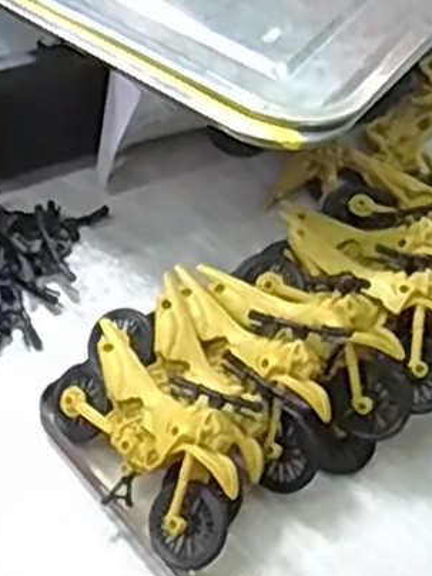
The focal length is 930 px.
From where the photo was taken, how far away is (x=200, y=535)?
1.349 ft

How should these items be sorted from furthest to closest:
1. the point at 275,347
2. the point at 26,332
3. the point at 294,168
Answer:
the point at 294,168 > the point at 26,332 > the point at 275,347

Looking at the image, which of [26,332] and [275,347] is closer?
[275,347]

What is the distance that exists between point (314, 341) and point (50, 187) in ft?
0.720

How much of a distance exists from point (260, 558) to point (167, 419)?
0.079 m

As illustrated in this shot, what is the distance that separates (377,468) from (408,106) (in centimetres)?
29.0

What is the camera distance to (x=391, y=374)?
45.7 cm

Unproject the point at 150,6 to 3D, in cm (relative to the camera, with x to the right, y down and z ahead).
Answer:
(-3.8, -16.2, 53.5)

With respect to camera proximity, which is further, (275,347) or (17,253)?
(17,253)

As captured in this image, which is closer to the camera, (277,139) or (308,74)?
(277,139)

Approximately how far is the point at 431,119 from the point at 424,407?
258 millimetres

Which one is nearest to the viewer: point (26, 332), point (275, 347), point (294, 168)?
point (275, 347)

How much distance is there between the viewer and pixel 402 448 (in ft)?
1.583

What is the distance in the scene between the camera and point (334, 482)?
1.523ft

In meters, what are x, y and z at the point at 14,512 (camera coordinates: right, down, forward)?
(-0.096, 0.107, 0.435)

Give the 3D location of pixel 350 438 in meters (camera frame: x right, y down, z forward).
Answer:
(0.066, 0.075, 0.473)

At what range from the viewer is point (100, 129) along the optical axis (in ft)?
1.860

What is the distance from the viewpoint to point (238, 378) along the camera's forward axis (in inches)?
17.38

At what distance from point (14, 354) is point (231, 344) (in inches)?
4.76

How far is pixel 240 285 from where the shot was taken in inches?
18.74

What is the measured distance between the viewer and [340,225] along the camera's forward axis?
0.522 m

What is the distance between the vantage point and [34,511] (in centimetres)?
43.7

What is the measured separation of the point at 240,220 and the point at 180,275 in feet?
0.411
